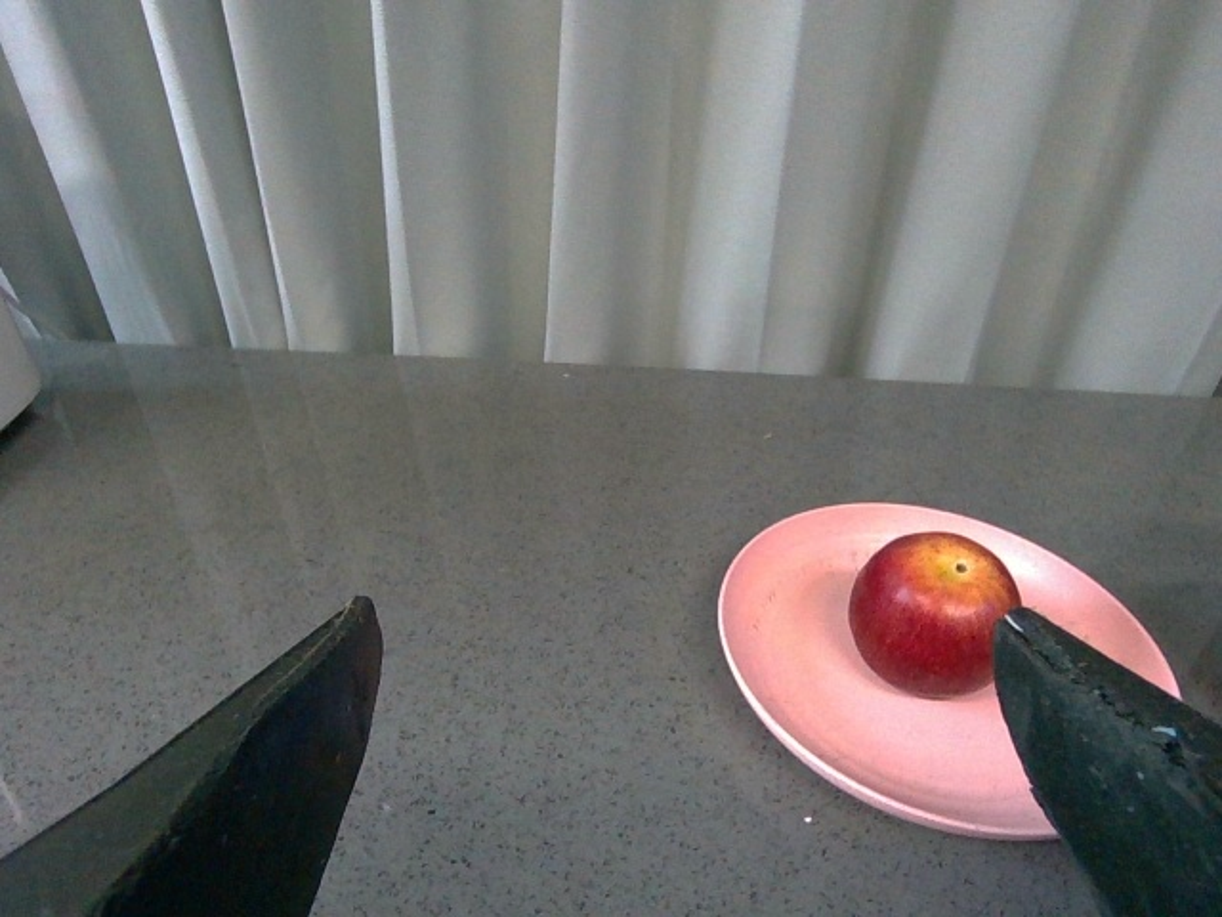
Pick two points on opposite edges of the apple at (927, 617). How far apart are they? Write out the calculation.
Real span ≈ 8.1 cm
Edge pixels: (901, 689), (958, 535)
Apparent span = √((958 - 901)² + (689 - 535)²) = 164 px
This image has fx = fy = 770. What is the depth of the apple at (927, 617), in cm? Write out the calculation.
Distance = focal length × real span / apparent span = 770 × 8.1 / 164 = 38.0 cm
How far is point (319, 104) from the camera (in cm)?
63.7
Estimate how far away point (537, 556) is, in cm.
49.0
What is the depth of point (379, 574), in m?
0.476
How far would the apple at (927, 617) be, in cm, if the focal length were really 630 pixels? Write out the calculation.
Distance = focal length × real span / apparent span = 630 × 8.1 / 164 = 31.1 cm
